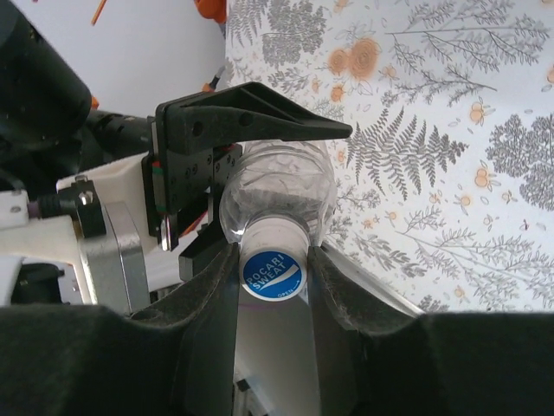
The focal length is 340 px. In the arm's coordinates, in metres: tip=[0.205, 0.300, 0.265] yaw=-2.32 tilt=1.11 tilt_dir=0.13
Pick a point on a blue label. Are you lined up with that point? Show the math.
Blue label: pixel (272, 273)
Going straight down, the gripper lands at: (274, 250)
Gap right in the picture ≈ 0.008 m
Gap up in the picture ≈ -0.006 m
Picture right, in the arm's axes = (cos(yaw), sin(yaw)) = (cos(-2.32), sin(-2.32)) = (-0.681, -0.732)
Picture up, in the arm's axes = (-sin(yaw), cos(yaw)) = (0.732, -0.681)
Move = gap right · picture right + gap up · picture up = 0.008 · (-0.681, -0.732) + (-0.006) · (0.732, -0.681) = (-0.010, -0.002) m
Target = tip + move = (0.205, 0.300) + (-0.010, -0.002) = (0.195, 0.298) m
Distance to move = √((-0.010)² + (-0.002)²) = 0.010 m
Lined up (within 0.02 m)? 0.010 < 0.02, so yes
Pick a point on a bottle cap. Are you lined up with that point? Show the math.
Bottle cap: pixel (275, 243)
Going straight down, the gripper lands at: (274, 250)
Gap right in the picture ≈ 0.007 m
Gap up in the picture ≈ 0.007 m
Picture right, in the arm's axes = (cos(yaw), sin(yaw)) = (cos(-2.32), sin(-2.32)) = (-0.681, -0.732)
Picture up, in the arm's axes = (-sin(yaw), cos(yaw)) = (0.732, -0.681)
Move = gap right · picture right + gap up · picture up = 0.007 · (-0.681, -0.732) + 0.007 · (0.732, -0.681) = (0.000, -0.010) m
Target = tip + move = (0.205, 0.300) + (0.000, -0.010) = (0.205, 0.290) m
Distance to move = √(0.000² + (-0.010)²) = 0.010 m
Lined up (within 0.02 m)? 0.010 < 0.02, so yes
